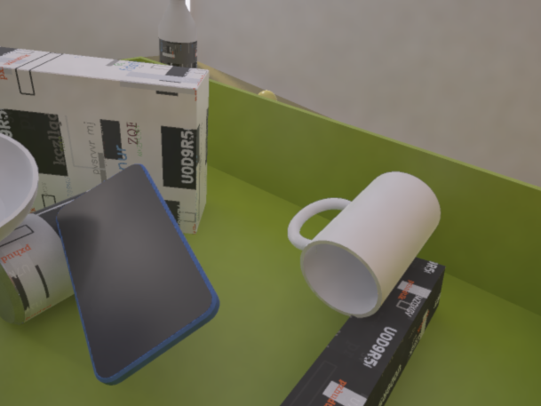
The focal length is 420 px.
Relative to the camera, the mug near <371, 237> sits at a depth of 11.5 in.
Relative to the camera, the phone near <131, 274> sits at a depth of 10.4 in.
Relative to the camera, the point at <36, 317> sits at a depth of 13.3 in.
